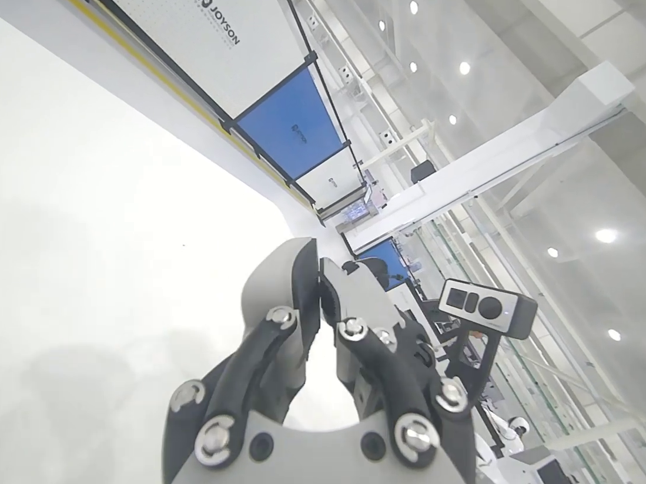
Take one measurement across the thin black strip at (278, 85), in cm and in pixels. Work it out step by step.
Real span: about 78.7 cm
Endpoints: (236, 122), (315, 54)
Span in the image = sqrt((315 - 236)^2 + (122 - 54)^2) = 104 px
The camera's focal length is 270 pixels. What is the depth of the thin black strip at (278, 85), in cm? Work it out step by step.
Depth = focal length * real span / span in the image = 270 * 78.7 / 104 = 204.3 cm
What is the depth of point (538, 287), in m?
3.892
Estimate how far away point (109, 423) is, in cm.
17.1
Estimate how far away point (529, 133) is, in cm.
241.1
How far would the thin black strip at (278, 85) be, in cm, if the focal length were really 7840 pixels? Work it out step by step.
Depth = focal length * real span / span in the image = 7840 * 78.7 / 104 = 5932.8 cm
